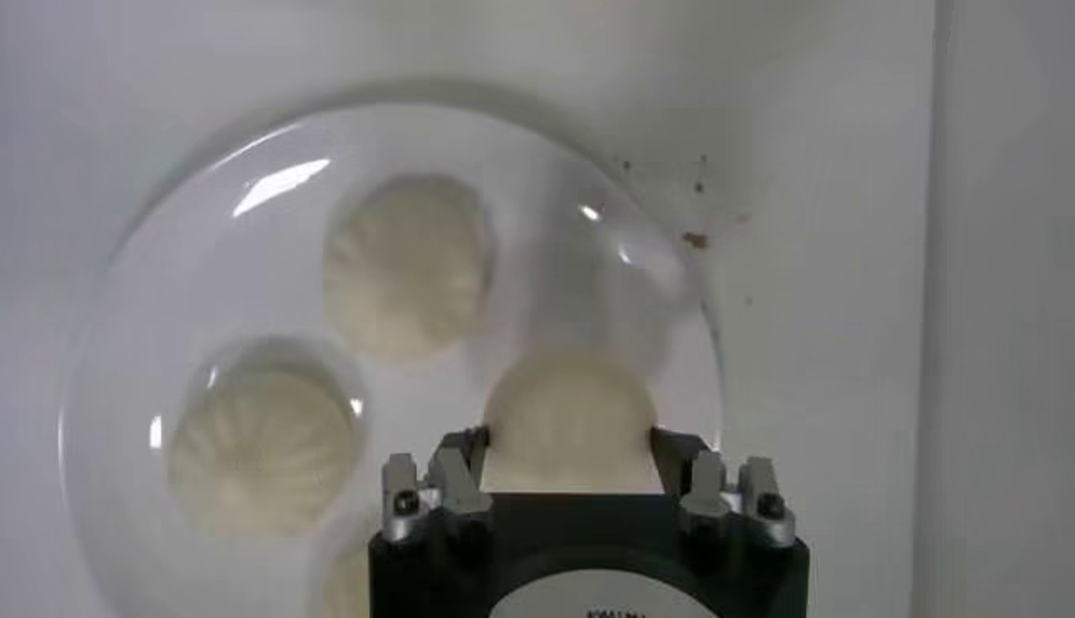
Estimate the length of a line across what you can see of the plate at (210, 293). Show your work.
True size ≈ 30.0 cm
Edges: (62, 469), (648, 220)
Size in the image = √((648 - 62)² + (469 - 220)²) = 637 px
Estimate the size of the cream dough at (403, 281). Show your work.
True size ≈ 8.9 cm
Edges: (403, 182), (403, 358)
Size in the image = 358 - 182 = 176 px
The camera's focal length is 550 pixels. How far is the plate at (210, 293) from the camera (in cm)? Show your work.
Depth = focal length · true size / size in the image = 550 · 30.0 / 637 = 25.9 cm
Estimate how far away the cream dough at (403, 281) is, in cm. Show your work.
Depth = focal length · true size / size in the image = 550 · 8.9 / 176 = 27.8 cm
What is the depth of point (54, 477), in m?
0.271
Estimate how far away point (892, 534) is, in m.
0.345
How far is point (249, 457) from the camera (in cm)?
23.6
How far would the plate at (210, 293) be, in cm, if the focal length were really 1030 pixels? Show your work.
Depth = focal length · true size / size in the image = 1030 · 30.0 / 637 = 48.5 cm
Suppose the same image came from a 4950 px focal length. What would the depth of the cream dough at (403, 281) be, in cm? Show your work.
Depth = focal length · true size / size in the image = 4950 · 8.9 / 176 = 250.3 cm
